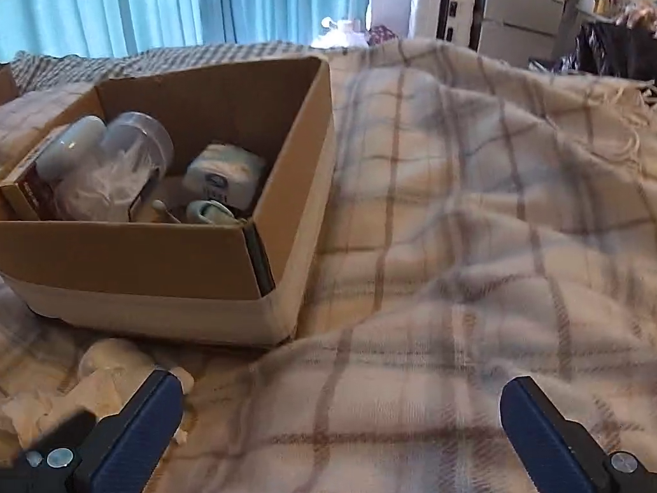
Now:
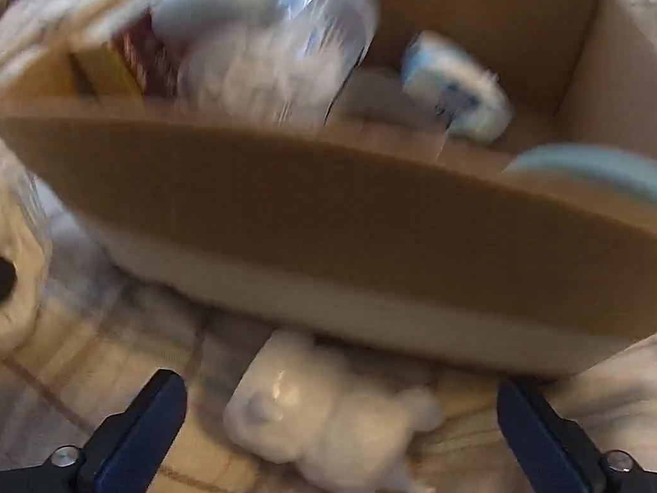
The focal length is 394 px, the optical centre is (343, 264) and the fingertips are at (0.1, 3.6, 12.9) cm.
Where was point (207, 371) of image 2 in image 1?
[81, 369]
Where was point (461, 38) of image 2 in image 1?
[239, 139]
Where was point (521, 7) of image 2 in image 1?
[272, 107]
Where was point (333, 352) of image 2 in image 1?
[143, 348]
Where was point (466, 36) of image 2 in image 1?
[244, 137]
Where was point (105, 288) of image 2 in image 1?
[30, 331]
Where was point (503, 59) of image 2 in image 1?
[267, 147]
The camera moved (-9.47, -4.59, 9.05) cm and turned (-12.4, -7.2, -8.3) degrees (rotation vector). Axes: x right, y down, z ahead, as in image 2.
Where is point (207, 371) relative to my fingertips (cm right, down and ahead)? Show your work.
Match in image 1: (81, 369)
Lens distortion: too large to triangulate
Estimated depth ~ 14.7 cm
Right of the camera ~ -5.4 cm
Down from the camera ~ 4.3 cm
Offset = (right, down, depth) - fingertips = (-5.4, 4.3, 14.7) - (0.1, 3.6, 12.9) = (-5.5, 0.7, 1.8) cm
Is that point where the fingertips would close? no
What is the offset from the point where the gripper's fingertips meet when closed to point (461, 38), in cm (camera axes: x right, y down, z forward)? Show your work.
Match in image 1: (239, 139)
Lens distortion: too large to triangulate
Estimated depth ~ 19.6 cm
Right of the camera ~ 6.9 cm
Down from the camera ~ -13.2 cm
Offset = (right, down, depth) - fingertips = (6.9, -13.2, 19.6) - (0.1, 3.6, 12.9) = (6.8, -16.8, 6.7) cm
Is that point where the fingertips would close? no
